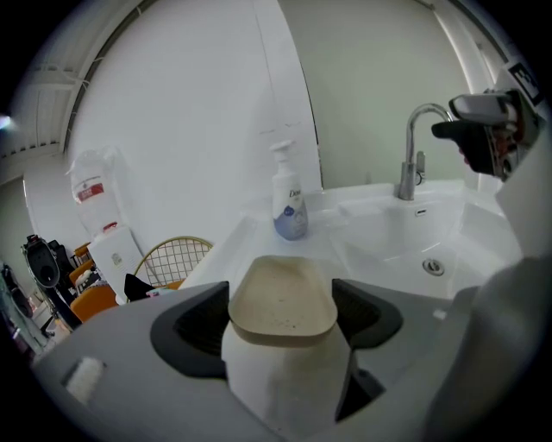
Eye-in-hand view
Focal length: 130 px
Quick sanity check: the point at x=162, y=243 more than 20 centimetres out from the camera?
yes
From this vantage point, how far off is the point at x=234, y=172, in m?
Estimated at 0.374 metres.
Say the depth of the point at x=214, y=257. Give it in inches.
The point at x=214, y=257 sits about 7.8 inches away.
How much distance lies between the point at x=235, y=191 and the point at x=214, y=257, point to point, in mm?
Roughly 251 millimetres in a straight line.
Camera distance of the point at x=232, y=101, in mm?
About 293 millimetres from the camera.
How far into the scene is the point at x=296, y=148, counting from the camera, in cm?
Close to 33.0 centimetres.
